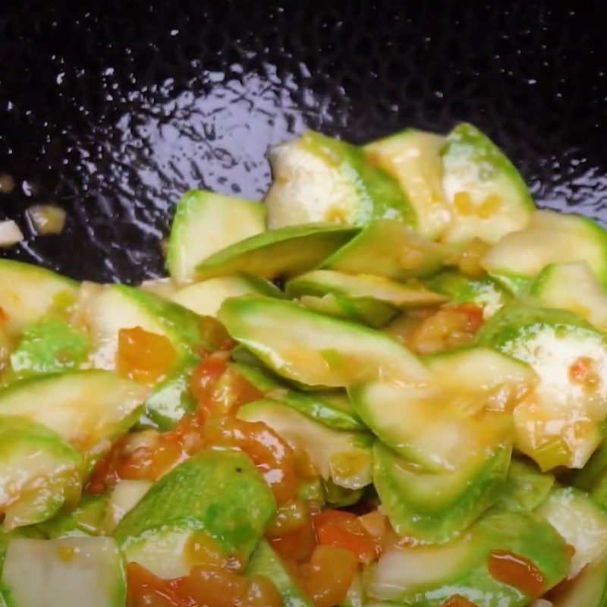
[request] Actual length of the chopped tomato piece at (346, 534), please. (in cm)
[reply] 1.8 centimetres
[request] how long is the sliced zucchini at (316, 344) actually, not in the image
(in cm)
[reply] 5.3 centimetres
